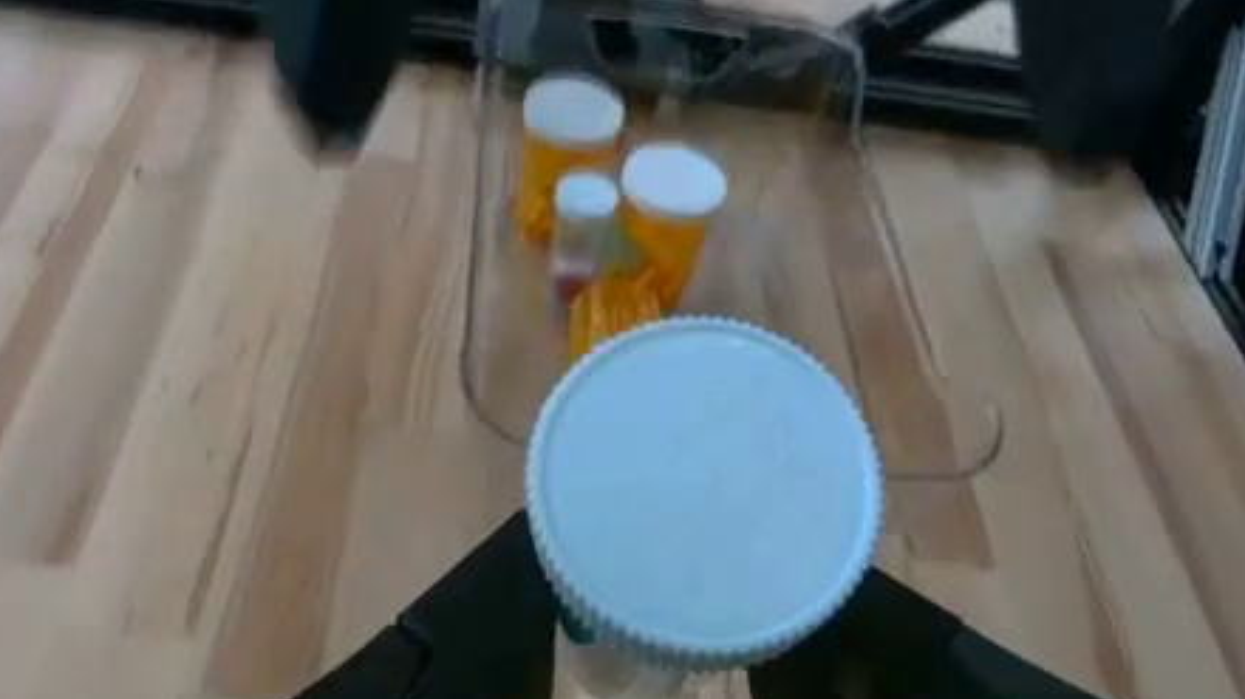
- Measured side to side, is the white cap larger than 1.4 cm? (yes/no)
- Yes.
